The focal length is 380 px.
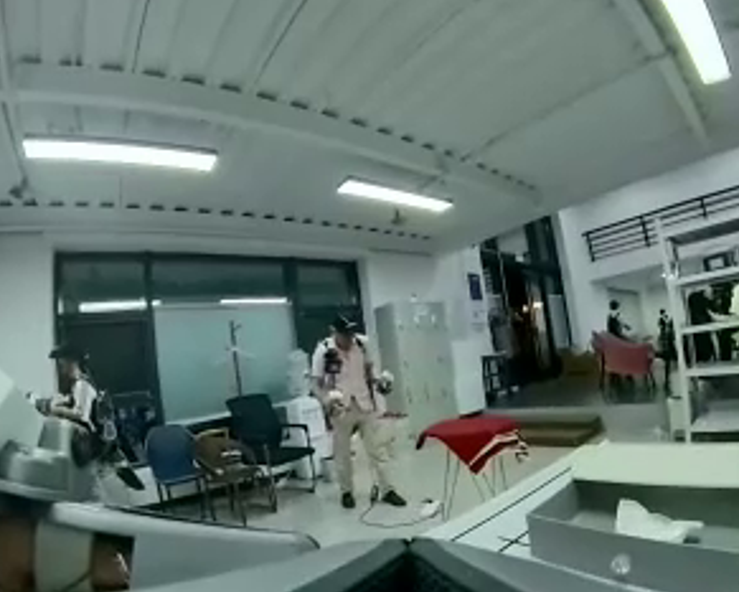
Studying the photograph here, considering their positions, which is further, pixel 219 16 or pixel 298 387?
pixel 298 387

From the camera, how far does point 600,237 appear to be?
4.757 m

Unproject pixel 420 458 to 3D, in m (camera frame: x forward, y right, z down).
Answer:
(3.372, 0.466, 1.528)

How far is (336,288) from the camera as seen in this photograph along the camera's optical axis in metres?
4.787

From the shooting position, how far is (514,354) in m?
4.744

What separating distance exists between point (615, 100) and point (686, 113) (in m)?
0.533

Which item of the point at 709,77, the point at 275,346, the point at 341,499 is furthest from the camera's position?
the point at 275,346

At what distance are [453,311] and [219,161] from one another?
3256 mm

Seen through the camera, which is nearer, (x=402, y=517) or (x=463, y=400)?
(x=402, y=517)

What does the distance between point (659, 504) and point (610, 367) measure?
452.0 centimetres

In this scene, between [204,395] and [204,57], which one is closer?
[204,57]

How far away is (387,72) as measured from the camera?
88.43 inches

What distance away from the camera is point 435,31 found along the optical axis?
6.353ft

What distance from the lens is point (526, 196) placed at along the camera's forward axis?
3.833 metres

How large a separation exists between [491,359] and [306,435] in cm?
279.5

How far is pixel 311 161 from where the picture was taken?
3229mm

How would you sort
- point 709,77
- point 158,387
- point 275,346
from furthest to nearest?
point 275,346
point 158,387
point 709,77

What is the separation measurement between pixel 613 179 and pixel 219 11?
3.528 metres

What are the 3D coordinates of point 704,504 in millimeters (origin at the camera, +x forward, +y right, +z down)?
(302, 382, 228)

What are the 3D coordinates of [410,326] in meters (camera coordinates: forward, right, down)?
(4.462, 0.474, 0.352)

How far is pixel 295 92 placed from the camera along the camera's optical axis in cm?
234.5

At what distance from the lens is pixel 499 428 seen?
1.660 metres

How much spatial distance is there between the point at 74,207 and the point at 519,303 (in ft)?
16.540
